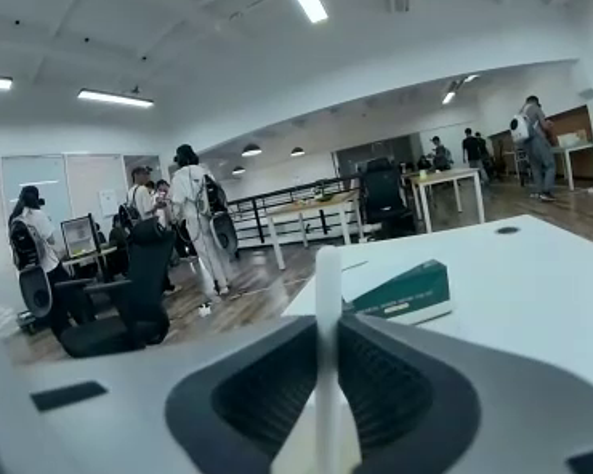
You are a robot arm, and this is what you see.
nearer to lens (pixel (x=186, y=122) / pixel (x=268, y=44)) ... Pixel (x=268, y=44).
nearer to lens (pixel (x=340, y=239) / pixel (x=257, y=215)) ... Pixel (x=340, y=239).
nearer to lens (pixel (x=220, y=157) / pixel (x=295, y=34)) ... Pixel (x=295, y=34).
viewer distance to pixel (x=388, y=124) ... 462 cm.
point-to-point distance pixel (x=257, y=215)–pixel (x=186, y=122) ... 240 cm.
